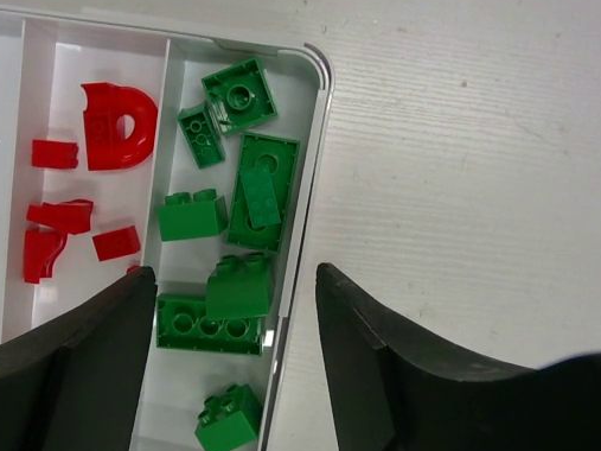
If someone accidentally deleted half the image and the green brick @ (x=199, y=217) survived, which half went, left or right?
Options: left | right
right
If this photo were flipped upside down, would the small green lego @ (x=240, y=285) appear below the green brick @ (x=199, y=217)?
Options: yes | no
no
Which side should I shove the green brick @ (x=199, y=217) from, right or left, so it slides out of the frame across the closer side edge?
Options: right | left
right
